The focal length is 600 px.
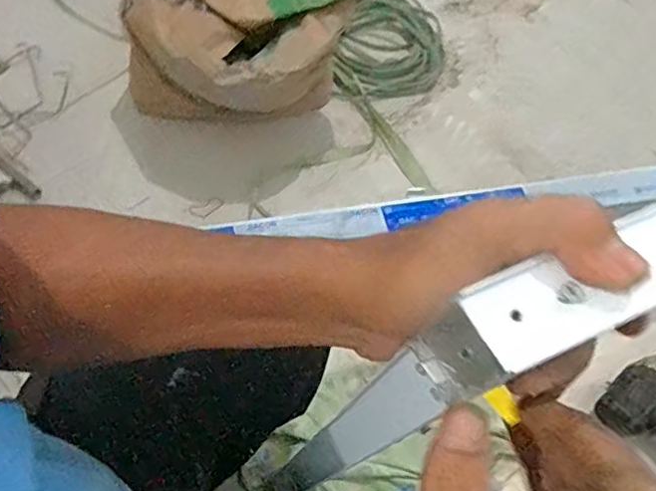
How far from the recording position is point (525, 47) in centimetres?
129.8

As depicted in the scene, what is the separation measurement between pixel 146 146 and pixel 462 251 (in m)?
0.96

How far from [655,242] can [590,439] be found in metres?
0.09

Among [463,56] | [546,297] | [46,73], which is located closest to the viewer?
[546,297]

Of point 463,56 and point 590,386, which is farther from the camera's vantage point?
point 463,56

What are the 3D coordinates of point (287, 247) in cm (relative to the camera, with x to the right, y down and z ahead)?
(-2.1, 0.1, 29.1)

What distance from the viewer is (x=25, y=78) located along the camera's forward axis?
3.494 ft

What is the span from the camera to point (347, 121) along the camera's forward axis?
113.0 centimetres

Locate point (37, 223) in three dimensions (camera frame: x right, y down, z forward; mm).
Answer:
(-164, -13, 314)

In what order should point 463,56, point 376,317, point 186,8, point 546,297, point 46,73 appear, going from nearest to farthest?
1. point 546,297
2. point 376,317
3. point 186,8
4. point 46,73
5. point 463,56

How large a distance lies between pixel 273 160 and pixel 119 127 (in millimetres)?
301

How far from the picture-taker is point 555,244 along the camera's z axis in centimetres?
24.3

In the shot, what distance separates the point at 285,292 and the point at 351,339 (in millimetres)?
40

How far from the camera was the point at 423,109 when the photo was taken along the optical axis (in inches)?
46.13

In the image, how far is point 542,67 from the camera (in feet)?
4.21

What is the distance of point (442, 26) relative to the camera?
1.26m

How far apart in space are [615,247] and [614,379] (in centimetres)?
78.4

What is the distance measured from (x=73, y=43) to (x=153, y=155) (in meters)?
0.26

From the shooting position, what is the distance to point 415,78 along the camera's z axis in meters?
1.20

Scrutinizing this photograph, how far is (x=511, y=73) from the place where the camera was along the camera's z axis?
1.26 metres

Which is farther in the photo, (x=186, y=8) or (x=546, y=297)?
(x=186, y=8)

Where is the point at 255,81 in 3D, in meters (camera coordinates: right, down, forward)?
(-0.108, -0.235, 0.865)

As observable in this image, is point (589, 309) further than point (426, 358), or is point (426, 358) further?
point (426, 358)
